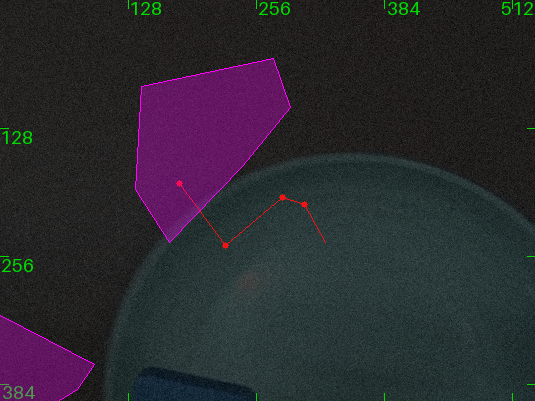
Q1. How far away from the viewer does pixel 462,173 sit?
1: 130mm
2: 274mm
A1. 2: 274mm

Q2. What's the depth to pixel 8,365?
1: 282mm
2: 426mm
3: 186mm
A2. 1: 282mm

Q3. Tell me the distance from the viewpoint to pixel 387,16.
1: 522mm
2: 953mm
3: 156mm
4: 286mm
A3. 4: 286mm

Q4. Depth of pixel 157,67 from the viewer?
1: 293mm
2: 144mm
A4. 1: 293mm

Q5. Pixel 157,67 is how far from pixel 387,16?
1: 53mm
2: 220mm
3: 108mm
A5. 3: 108mm

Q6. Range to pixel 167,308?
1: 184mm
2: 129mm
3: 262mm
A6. 3: 262mm

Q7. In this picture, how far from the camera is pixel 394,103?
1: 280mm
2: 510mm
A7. 1: 280mm

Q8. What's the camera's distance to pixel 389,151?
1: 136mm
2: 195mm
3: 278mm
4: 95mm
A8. 3: 278mm

